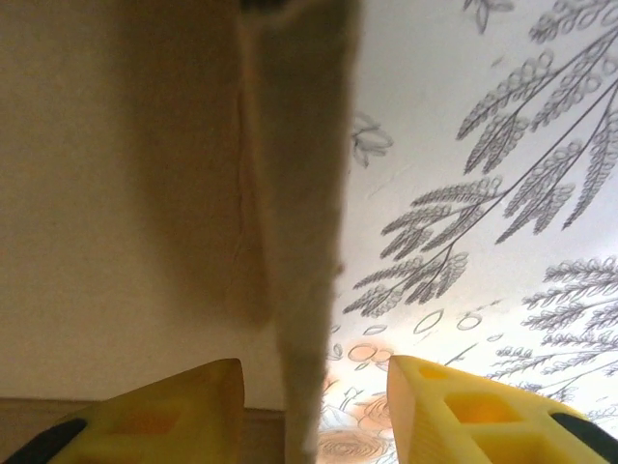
Estimate, in the real 3D scene, the distance from the spot at pixel (40, 146) to the spot at pixel (494, 439). Report lengths in millimeters.
approximately 94 millimetres

Is the thin upright cardboard wall at (300, 243) less than 100 millimetres out from the lens? Reply YES or NO.
YES

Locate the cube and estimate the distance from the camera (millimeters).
no cube in view

